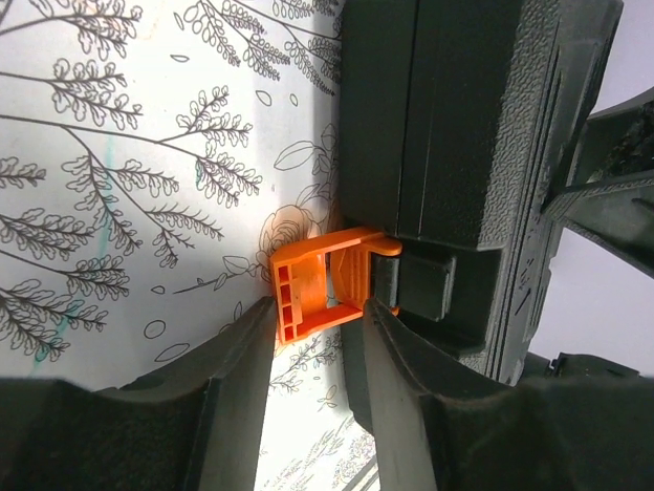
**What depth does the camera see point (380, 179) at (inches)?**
about 5.5 in

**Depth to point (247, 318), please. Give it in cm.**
about 11.7 cm

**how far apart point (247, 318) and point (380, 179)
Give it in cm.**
about 6.4 cm

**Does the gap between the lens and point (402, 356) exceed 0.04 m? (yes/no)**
yes

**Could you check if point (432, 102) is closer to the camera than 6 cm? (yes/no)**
no

